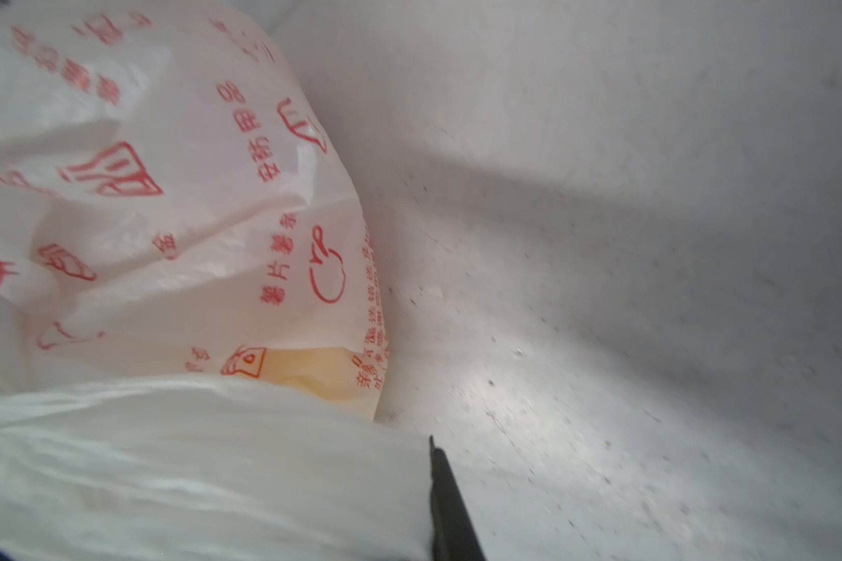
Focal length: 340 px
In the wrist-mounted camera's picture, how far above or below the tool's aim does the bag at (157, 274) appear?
Up: 3.8 centimetres
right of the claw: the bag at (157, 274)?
No
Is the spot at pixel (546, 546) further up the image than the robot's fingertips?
No
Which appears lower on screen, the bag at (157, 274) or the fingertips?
The fingertips
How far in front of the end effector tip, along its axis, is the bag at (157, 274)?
3.5 centimetres
